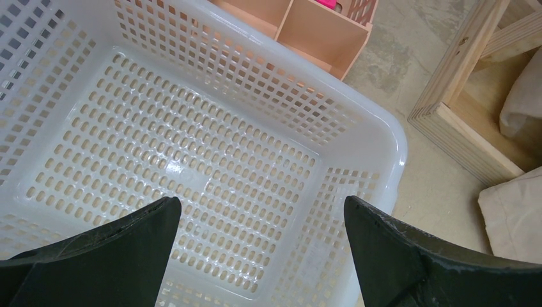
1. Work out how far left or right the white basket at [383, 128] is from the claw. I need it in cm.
About 10.6 cm to the right, I think.
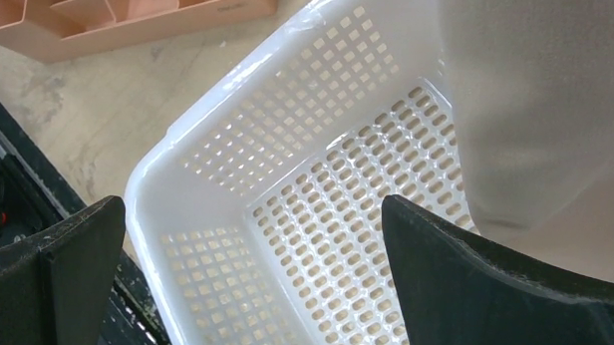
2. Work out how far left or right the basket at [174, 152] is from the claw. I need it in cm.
About 5.5 cm to the left, I think.
